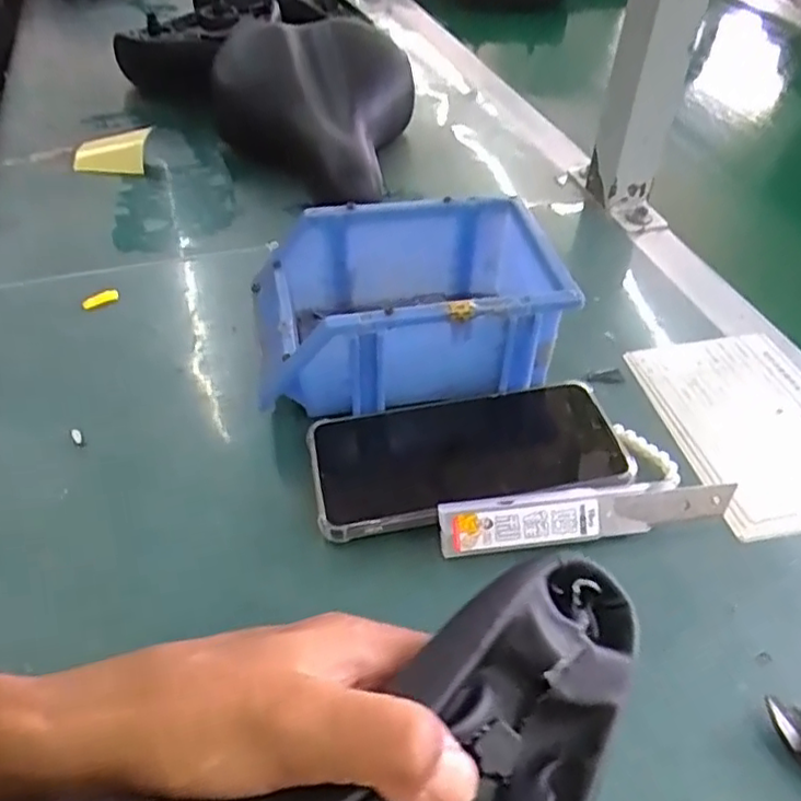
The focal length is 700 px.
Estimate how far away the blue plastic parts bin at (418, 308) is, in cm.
43.5
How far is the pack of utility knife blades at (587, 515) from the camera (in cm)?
35.5
